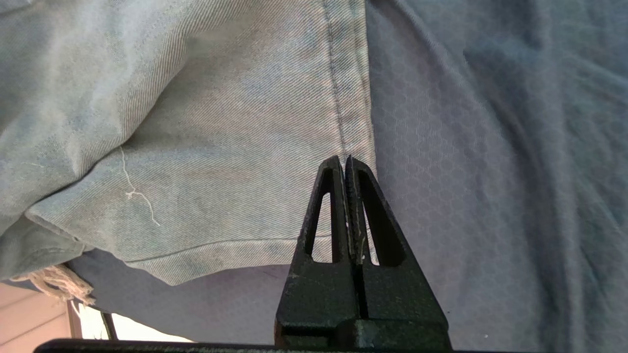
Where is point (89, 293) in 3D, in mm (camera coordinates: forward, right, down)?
(328, -238, 122)

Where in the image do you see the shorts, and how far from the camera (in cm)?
[221, 123], 21.6 cm

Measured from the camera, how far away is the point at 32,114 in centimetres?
22.3

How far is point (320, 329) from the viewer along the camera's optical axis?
6.9 cm

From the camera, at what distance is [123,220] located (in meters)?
0.21

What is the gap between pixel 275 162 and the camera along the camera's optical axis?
0.21 metres

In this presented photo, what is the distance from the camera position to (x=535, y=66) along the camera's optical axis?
16.0 centimetres

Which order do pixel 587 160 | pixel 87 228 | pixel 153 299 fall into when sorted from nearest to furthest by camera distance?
pixel 587 160 < pixel 87 228 < pixel 153 299

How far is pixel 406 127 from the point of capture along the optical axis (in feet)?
0.65

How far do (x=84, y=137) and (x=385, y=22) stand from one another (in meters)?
0.20

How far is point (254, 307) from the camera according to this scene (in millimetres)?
258

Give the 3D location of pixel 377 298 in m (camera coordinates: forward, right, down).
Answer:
(0.076, 0.015, 0.029)

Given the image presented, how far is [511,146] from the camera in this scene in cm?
17.4

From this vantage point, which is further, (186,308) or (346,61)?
(186,308)

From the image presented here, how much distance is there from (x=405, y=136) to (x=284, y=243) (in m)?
0.10

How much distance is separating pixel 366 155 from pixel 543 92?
0.322 feet

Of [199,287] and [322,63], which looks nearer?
[322,63]

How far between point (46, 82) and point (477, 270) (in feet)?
1.04
